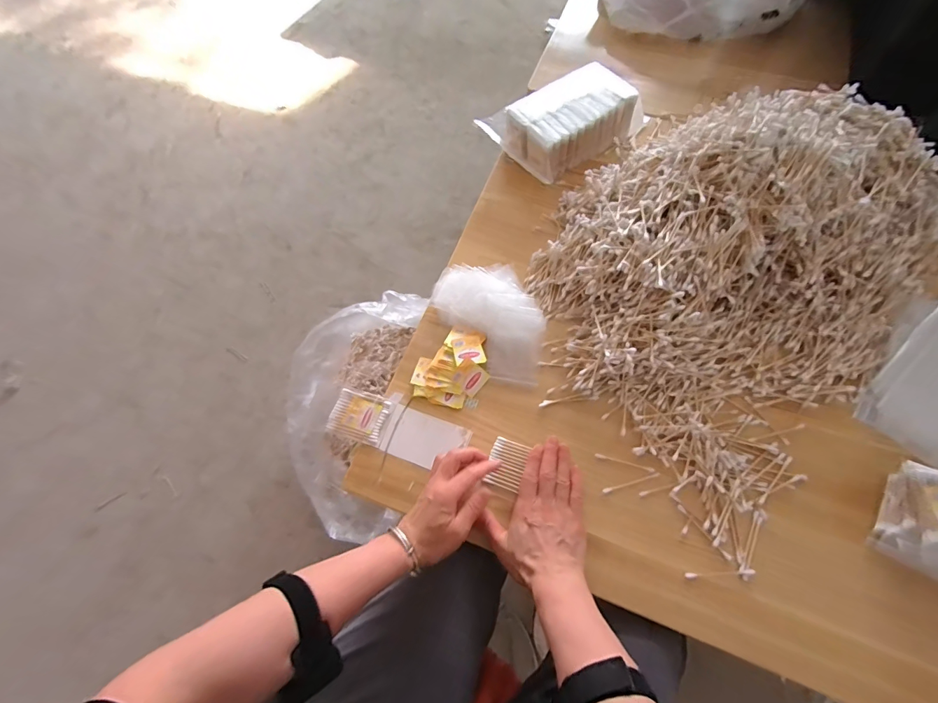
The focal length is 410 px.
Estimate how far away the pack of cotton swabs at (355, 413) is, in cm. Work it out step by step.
Opposite edges: (333, 407), (383, 425)
Real size ~ 6.8 cm
Size in pixels = sqrt((383 - 333)**2 + (425 - 407)**2) = 53 px
Depth = focal length * real size / size in pixels = 410 * 6.8 / 53 = 52.6 cm
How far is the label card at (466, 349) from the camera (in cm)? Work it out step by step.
Opposite edges: (452, 348), (483, 348)
Real size ~ 4.1 cm
Size in pixels = 483 - 452 = 31 px
Depth = focal length * real size / size in pixels = 410 * 4.1 / 31 = 54.2 cm
